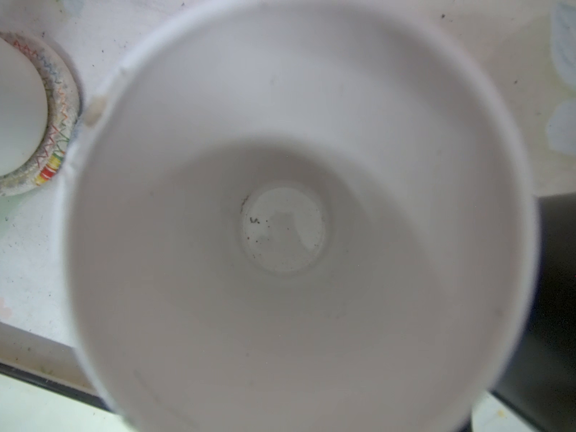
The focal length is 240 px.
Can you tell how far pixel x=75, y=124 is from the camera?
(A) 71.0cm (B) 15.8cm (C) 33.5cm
B
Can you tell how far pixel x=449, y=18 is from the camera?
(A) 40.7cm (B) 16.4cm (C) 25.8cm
B
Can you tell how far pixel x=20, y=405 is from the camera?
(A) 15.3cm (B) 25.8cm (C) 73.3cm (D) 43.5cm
A
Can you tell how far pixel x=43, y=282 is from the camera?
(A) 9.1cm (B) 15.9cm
B
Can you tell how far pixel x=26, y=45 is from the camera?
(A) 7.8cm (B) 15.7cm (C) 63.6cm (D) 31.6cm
B
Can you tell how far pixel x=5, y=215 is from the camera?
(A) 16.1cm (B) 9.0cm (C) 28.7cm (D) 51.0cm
A
